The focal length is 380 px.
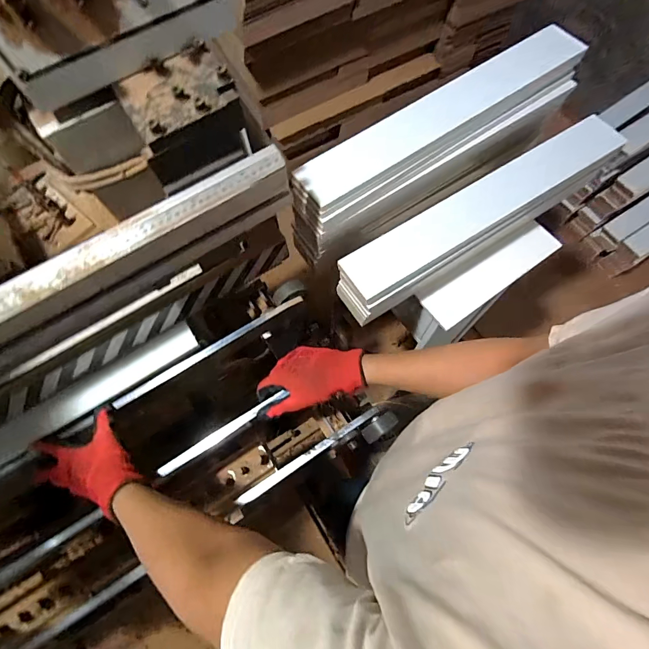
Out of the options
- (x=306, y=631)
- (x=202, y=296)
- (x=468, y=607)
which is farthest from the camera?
(x=202, y=296)

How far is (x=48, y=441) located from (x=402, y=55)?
172.7 centimetres

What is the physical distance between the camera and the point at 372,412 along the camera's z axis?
0.557 metres

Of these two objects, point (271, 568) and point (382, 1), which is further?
point (382, 1)

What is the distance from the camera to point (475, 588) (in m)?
0.154

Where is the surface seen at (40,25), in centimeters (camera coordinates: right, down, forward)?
(-25.0, -26.4, 33.1)

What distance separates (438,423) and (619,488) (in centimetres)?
27.7

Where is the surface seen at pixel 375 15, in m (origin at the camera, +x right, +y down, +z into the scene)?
(0.173, -1.047, 1.275)

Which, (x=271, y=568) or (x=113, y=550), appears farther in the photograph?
(x=113, y=550)

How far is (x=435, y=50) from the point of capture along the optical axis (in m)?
1.538

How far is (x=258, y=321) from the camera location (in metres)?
0.613

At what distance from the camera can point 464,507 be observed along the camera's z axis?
0.199m

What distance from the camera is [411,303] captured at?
2.463ft

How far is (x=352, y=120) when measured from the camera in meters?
1.533

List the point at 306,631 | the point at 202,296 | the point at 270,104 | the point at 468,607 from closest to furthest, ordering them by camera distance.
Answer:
the point at 468,607 → the point at 306,631 → the point at 202,296 → the point at 270,104

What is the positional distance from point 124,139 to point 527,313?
1.497 meters

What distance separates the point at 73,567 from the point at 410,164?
0.842m

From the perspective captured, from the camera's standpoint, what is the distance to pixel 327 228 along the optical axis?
57.1 centimetres

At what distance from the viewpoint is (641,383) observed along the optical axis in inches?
7.28

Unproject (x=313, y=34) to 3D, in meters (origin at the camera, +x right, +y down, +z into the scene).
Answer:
(-0.036, -0.943, 1.221)

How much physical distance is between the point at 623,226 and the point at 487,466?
159.2 centimetres

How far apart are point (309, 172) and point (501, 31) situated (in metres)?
1.646

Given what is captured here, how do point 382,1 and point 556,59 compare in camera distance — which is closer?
point 556,59
